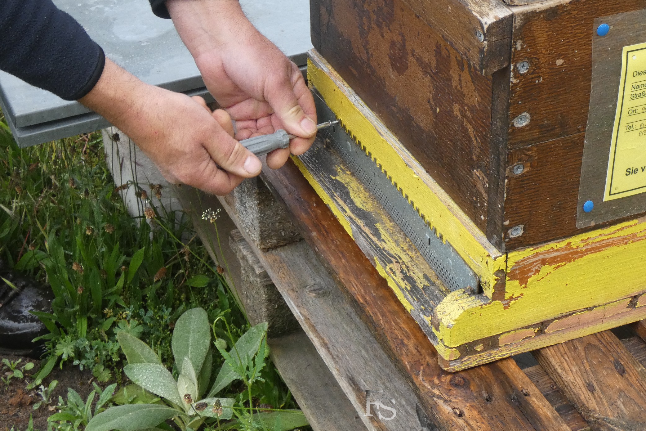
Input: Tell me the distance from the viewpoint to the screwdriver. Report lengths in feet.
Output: approx. 4.6 ft
